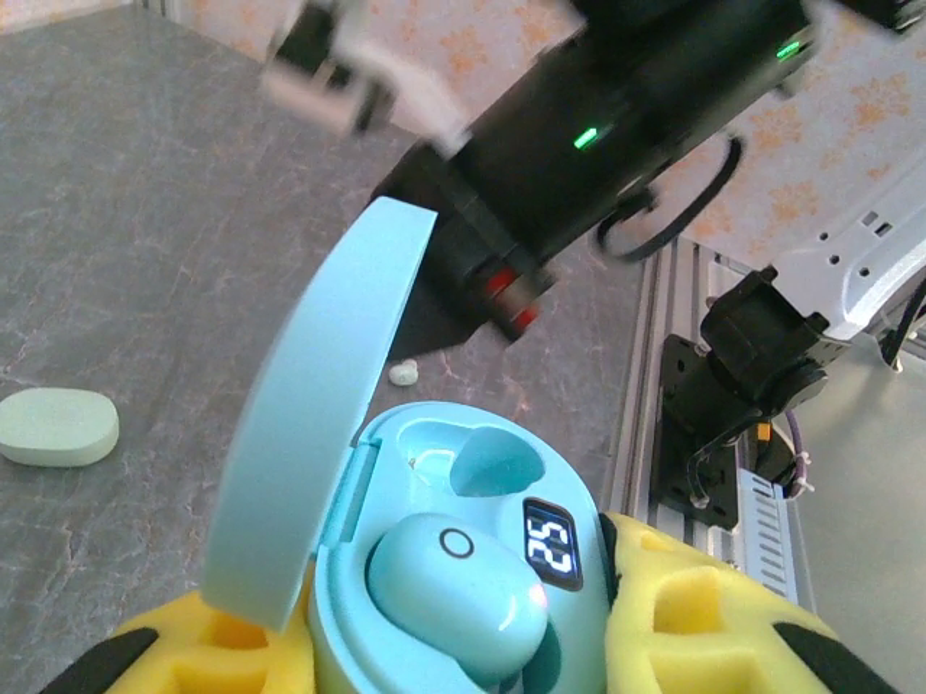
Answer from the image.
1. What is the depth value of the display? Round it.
around 3 inches
